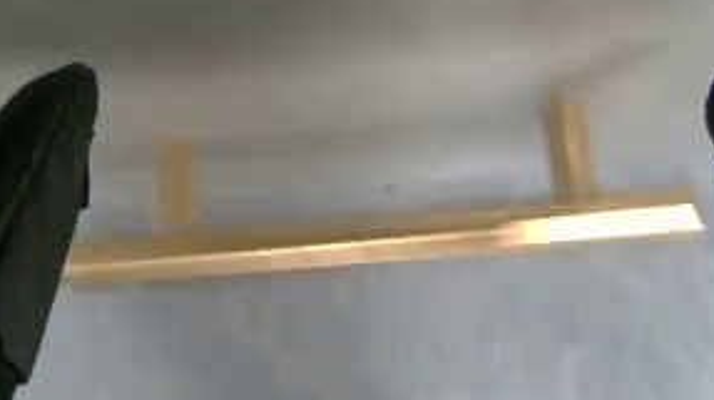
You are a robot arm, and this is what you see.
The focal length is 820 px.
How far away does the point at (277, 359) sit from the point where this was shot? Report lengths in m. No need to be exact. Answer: about 0.64 m
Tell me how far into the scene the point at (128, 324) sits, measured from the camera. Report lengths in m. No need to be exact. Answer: about 0.64 m
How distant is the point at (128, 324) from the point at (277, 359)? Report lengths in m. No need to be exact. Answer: about 0.12 m
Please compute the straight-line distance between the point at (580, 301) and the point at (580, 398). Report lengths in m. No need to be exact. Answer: about 0.07 m
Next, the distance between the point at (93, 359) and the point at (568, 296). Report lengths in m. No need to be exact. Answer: about 0.37 m
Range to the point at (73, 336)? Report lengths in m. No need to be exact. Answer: about 0.64 m
